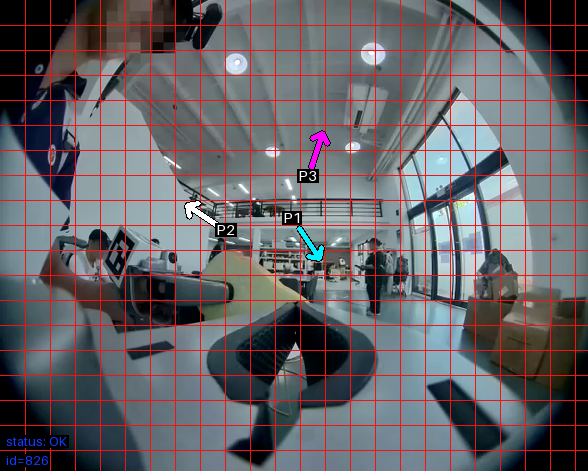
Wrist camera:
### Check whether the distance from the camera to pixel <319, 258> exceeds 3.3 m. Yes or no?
yes

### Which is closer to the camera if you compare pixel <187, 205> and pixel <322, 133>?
pixel <187, 205>

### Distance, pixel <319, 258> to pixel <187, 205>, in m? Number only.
6.5

